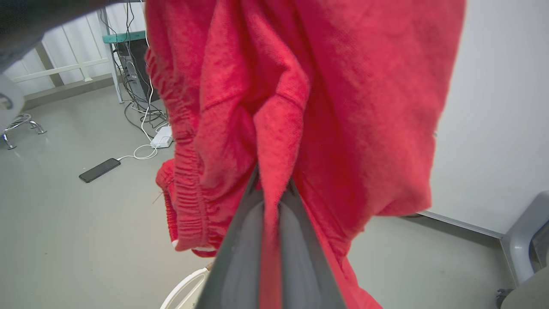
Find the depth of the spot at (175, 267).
58.0 centimetres.
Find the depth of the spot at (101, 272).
57.2 centimetres.
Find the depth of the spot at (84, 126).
137.7 centimetres.
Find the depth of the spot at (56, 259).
60.6 centimetres.
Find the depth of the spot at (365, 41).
6.4 centimetres.
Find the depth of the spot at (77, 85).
191.5 centimetres.
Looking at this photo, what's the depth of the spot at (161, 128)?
126.6 centimetres.
